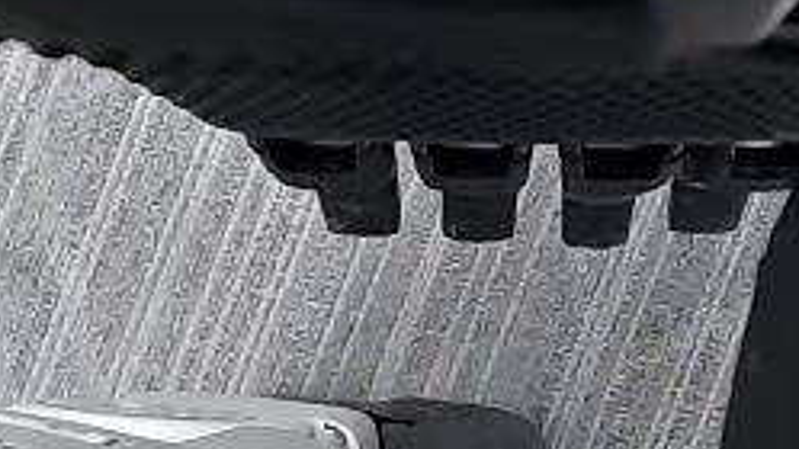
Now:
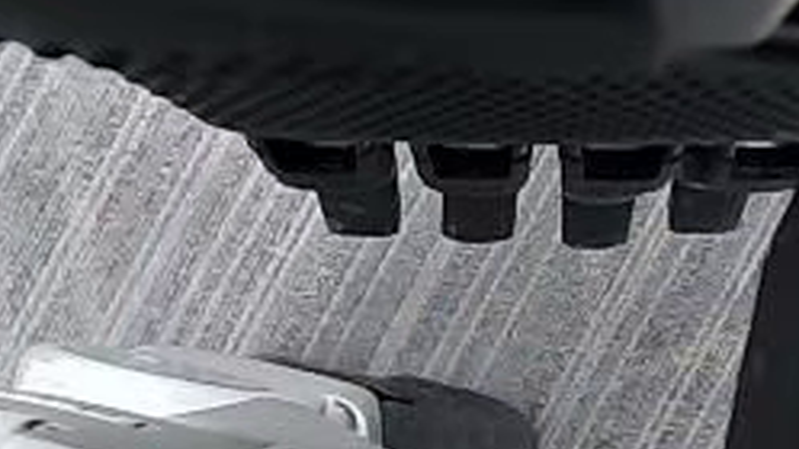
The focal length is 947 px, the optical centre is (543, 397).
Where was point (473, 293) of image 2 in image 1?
[464, 305]
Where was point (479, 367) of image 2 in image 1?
[479, 378]
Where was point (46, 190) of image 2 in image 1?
[37, 265]
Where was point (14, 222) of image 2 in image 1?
[10, 300]
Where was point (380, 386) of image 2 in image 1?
[379, 410]
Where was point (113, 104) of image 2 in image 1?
[90, 172]
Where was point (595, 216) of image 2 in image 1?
on the gripper
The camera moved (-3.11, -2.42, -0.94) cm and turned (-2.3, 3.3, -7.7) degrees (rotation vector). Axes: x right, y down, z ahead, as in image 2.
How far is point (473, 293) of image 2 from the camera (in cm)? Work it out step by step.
In image 1: (464, 305)
Lens distortion: small
Without the rotation = (464, 305) rotated by (2.3, -3.3, 7.7) degrees = (424, 252)
Shift in x = 424 - 473 = -49 px
Pixels from centre = 424 - 543 = -119 px
Depth = (focal length * move right - pixels from centre * move ahead) / shift = (947 * (-3.11) - (-119) * (-0.94)) / (-49) = (-2945.17 - 111.86) / (-49) = -3057.03 / (-49) = 62.4 cm
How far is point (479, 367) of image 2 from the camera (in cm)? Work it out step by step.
In image 1: (479, 378)
Lens distortion: small
Without the rotation = (479, 378) rotated by (2.3, -3.3, 7.7) degrees = (430, 328)
Shift in x = 430 - 479 = -49 px
Pixels from centre = 430 - 543 = -113 px
Depth = (focal length * move right - pixels from centre * move ahead) / shift = (947 * (-3.11) - (-113) * (-0.94)) / (-49) = (-2945.17 - 106.22) / (-49) = -3051.39 / (-49) = 62.3 cm
